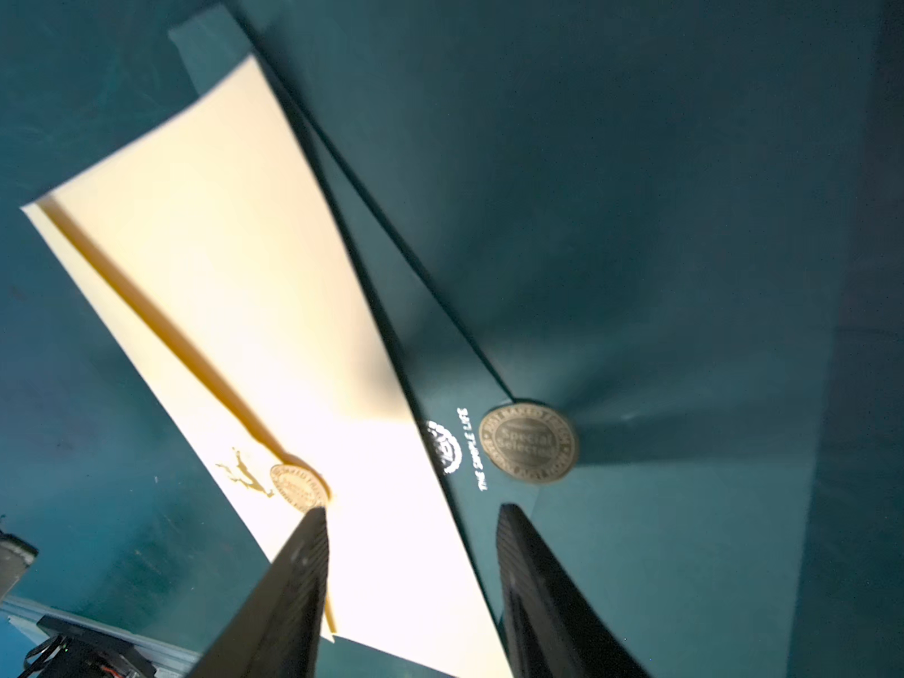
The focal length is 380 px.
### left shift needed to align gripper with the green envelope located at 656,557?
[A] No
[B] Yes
[A] No

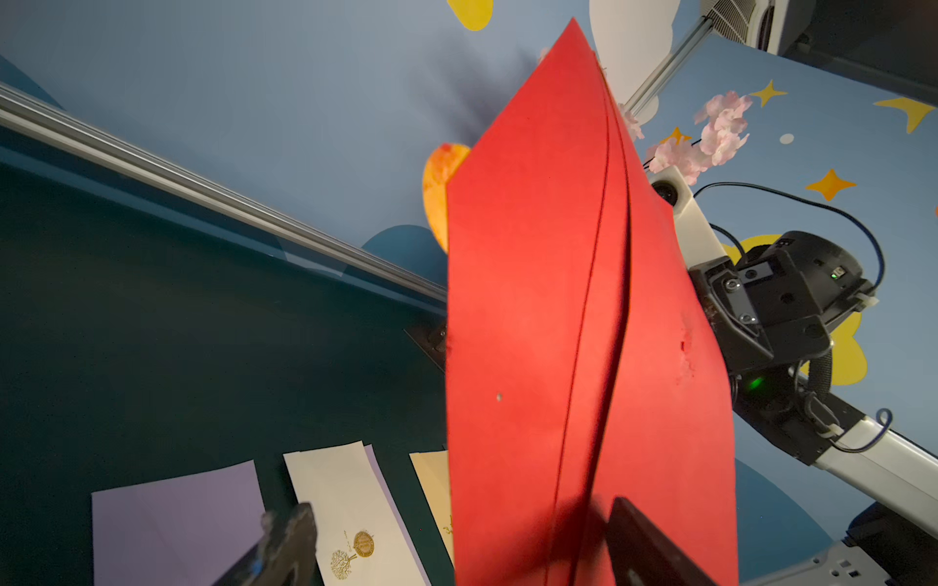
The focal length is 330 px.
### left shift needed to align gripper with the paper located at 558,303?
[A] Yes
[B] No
[B] No

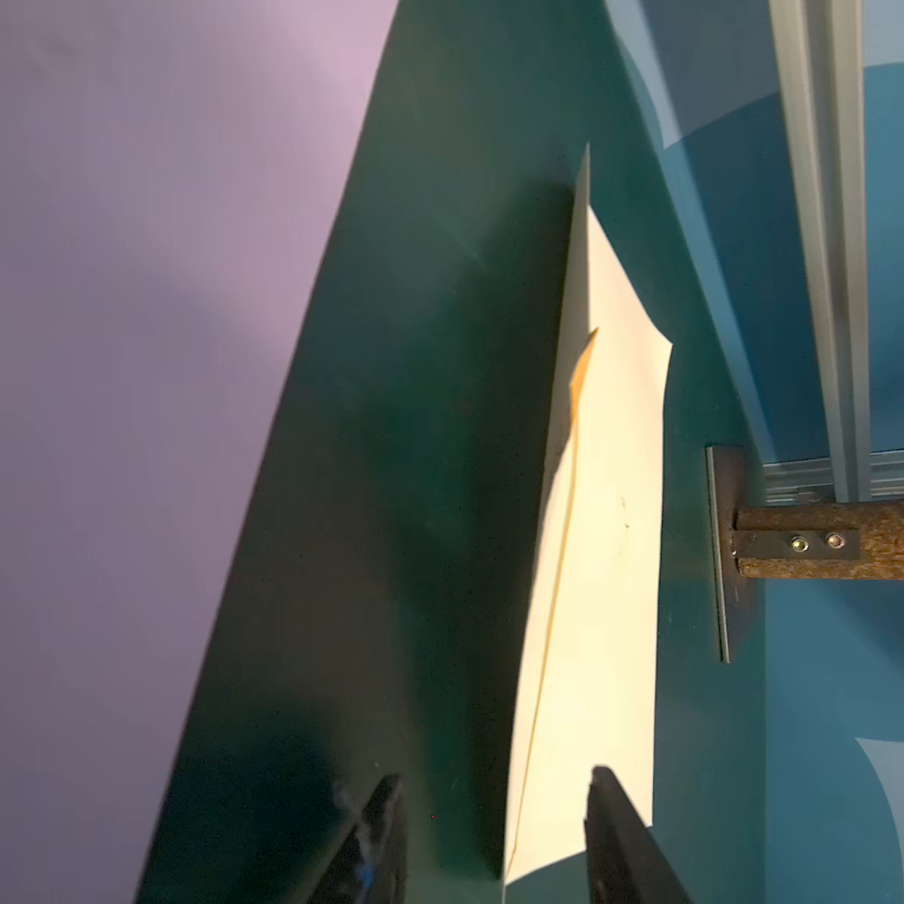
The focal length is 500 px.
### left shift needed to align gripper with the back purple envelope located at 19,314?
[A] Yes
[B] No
[A] Yes

